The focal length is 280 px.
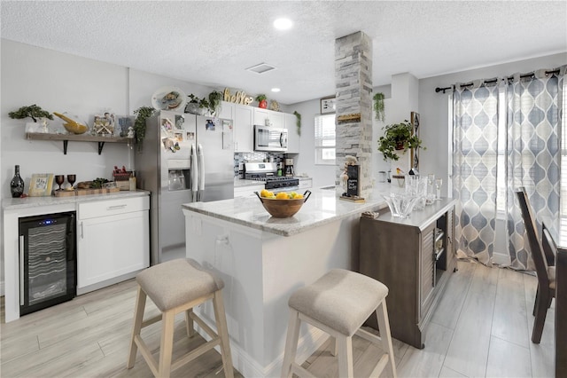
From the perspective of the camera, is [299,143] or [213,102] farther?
[299,143]

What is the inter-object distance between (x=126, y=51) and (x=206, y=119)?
1.09 metres

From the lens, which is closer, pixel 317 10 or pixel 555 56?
pixel 317 10

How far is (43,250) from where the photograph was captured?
2531 mm

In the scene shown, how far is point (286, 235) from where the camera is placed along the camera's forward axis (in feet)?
4.63

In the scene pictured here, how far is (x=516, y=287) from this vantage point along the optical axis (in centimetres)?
293

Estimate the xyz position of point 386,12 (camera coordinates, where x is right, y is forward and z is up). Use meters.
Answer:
(0.84, 2.31, 1.43)

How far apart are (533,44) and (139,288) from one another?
13.9 feet

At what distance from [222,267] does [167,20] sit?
211cm

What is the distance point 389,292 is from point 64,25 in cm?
350

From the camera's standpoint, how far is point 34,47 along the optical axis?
2955mm

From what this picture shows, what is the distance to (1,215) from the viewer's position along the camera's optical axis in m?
2.84

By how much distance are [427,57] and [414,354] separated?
3.07m

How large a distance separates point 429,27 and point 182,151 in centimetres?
282

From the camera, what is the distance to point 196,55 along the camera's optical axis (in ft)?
10.5

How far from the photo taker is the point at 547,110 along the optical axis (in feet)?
10.3

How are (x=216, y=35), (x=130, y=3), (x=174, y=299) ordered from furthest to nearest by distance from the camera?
(x=216, y=35) → (x=130, y=3) → (x=174, y=299)

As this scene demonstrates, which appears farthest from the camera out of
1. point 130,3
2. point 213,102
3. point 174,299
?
point 213,102

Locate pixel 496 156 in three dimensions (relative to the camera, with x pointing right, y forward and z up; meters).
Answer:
(2.60, 3.47, 0.40)

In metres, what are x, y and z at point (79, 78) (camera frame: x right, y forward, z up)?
(-2.34, 3.26, 1.26)

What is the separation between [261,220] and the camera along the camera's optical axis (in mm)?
1602

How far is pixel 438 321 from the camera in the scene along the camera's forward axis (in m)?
2.30

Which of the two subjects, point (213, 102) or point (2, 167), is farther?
point (213, 102)
